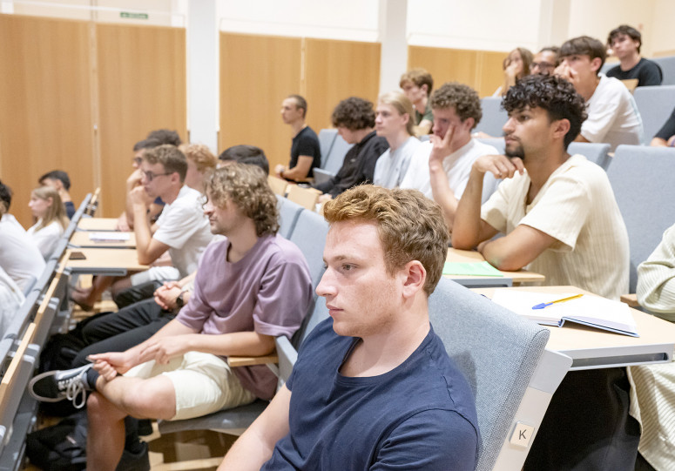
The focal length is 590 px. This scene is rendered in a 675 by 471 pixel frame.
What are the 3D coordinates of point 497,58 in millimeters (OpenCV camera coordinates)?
(2085, -2300, 7688)

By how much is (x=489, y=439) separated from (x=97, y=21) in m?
7.08

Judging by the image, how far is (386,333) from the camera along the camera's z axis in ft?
3.53

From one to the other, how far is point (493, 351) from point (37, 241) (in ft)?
10.9

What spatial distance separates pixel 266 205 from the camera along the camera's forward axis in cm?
200

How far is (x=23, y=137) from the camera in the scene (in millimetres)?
6430

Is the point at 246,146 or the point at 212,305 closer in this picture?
the point at 212,305

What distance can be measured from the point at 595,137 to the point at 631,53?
157 centimetres

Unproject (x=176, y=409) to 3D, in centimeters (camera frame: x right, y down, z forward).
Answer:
(-48, 52, 175)

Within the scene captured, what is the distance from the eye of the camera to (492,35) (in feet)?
28.3

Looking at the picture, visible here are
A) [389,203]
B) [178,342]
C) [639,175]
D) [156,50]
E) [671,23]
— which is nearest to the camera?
[389,203]

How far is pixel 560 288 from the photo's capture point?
5.34ft

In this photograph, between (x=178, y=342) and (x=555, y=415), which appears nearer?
(x=555, y=415)

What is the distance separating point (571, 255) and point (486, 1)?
25.3 ft

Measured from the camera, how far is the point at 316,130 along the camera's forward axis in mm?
7168

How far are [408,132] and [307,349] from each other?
2.43 meters

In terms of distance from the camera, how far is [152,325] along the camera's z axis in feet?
7.78

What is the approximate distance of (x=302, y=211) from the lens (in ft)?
7.80

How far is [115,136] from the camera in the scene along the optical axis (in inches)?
261

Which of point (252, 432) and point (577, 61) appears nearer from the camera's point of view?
point (252, 432)

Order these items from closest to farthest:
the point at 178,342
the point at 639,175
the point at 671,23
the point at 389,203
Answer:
the point at 389,203, the point at 178,342, the point at 639,175, the point at 671,23

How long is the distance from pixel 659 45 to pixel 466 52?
11.0 feet

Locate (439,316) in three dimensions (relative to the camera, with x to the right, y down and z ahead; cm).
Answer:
(22, 17, 128)
